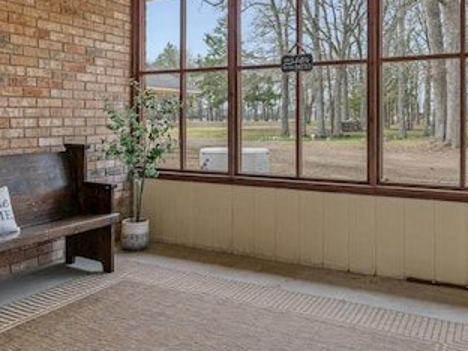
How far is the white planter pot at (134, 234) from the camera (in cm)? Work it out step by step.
Opposite edges: (129, 217), (129, 251)
Actual size ≈ 31.7 cm
Size in the image = 251 - 217 = 34 px
Focal length ≈ 480 px
Depth = focal length × actual size / size in the image = 480 × 31.7 / 34 = 447.5 cm
